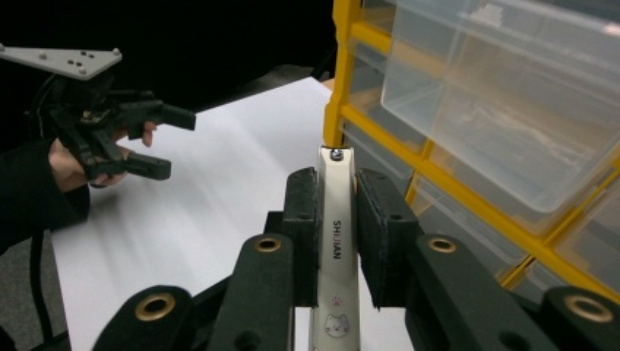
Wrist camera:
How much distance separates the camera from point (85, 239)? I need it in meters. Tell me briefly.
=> About 0.377 m from the camera.
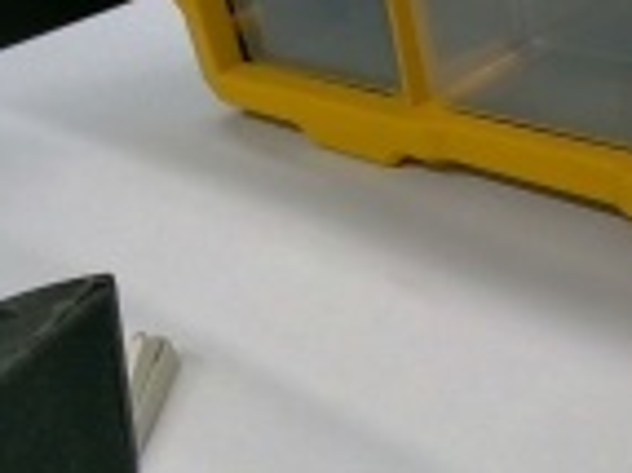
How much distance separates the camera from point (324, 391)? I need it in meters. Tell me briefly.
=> About 0.273 m from the camera.
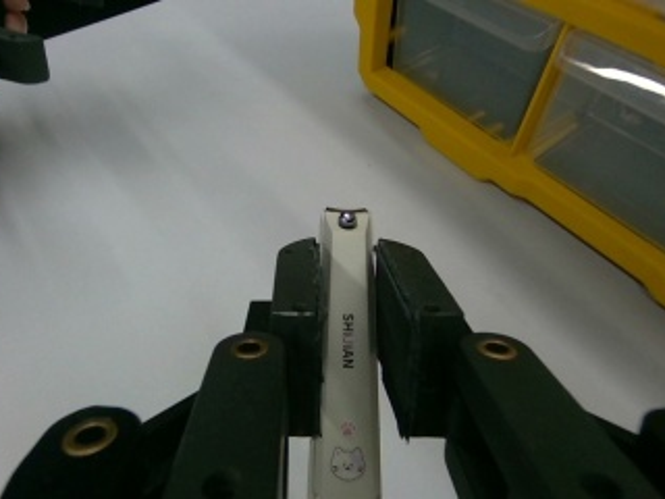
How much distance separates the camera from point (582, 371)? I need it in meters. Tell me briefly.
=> About 0.226 m from the camera.
